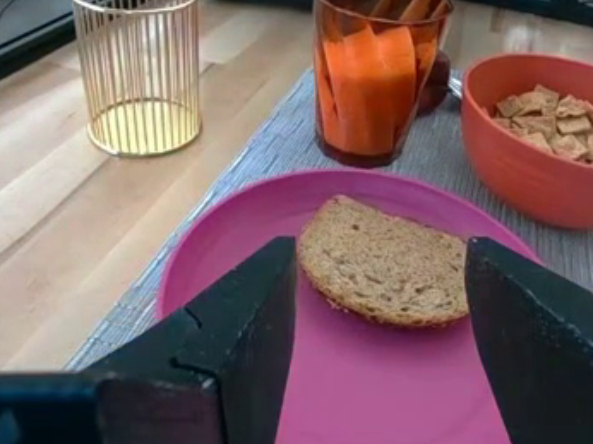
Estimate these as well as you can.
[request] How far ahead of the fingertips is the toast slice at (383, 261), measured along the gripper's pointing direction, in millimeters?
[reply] 153 millimeters.
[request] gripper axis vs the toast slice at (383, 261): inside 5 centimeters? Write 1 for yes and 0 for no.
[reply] 0
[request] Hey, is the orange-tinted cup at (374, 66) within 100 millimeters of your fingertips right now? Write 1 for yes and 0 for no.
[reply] 0
